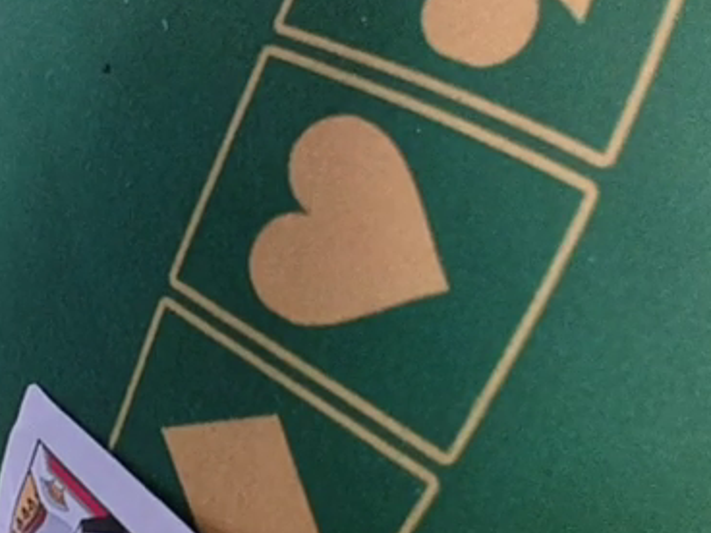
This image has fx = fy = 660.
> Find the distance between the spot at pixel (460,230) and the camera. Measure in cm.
It's roughly 8.8 cm from the lens.
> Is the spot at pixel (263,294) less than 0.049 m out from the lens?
no
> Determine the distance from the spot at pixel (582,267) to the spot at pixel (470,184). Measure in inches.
approx 0.7 in
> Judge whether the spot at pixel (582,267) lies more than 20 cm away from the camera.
no
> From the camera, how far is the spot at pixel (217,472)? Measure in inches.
Its depth is about 4.1 in.
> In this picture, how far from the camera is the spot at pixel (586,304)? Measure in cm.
Maybe 8.1 cm.
